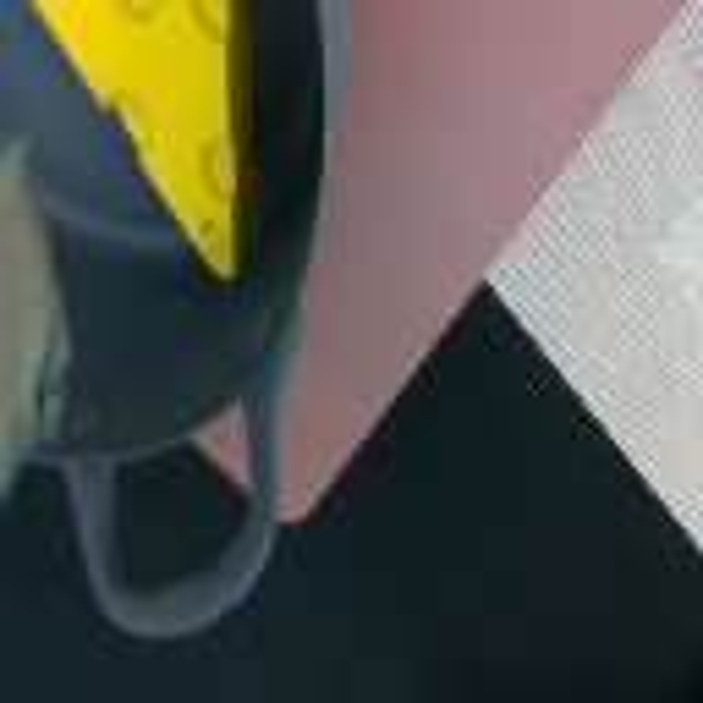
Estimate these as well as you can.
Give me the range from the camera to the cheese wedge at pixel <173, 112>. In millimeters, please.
149 millimeters, roughly.
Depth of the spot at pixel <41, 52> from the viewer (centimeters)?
That's 16.7 centimeters.
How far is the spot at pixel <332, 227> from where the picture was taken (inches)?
About 7.0 inches from the camera.
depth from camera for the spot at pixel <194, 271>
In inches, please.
That's 6.7 inches.
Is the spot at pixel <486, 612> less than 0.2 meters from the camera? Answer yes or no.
No.
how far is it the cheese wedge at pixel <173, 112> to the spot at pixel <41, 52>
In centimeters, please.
4.4 centimeters
